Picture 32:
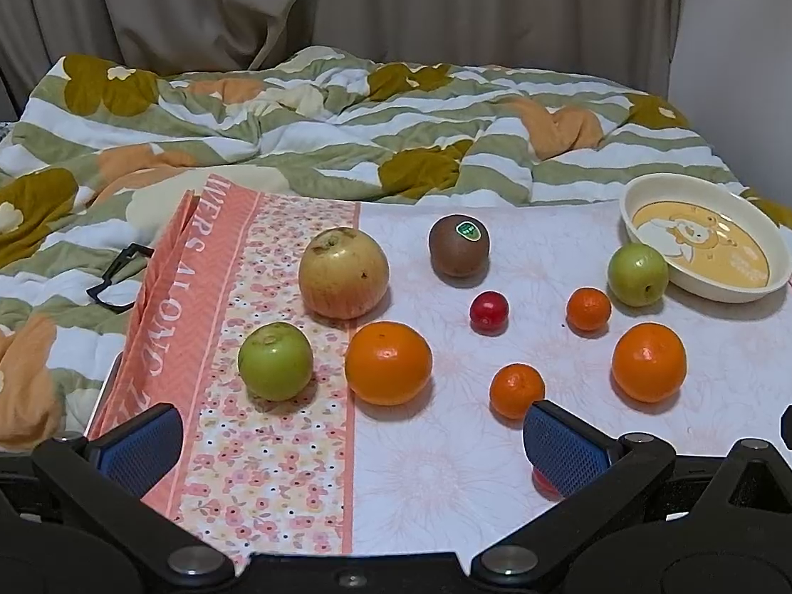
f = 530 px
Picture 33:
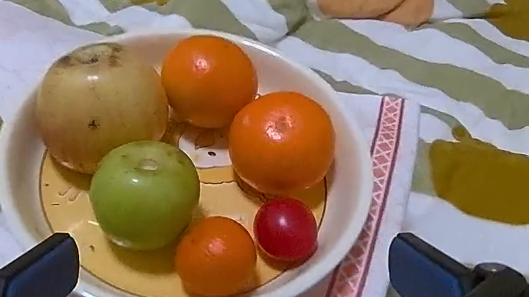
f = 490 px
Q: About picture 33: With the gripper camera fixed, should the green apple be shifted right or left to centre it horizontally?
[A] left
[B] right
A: B
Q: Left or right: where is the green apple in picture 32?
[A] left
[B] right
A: A
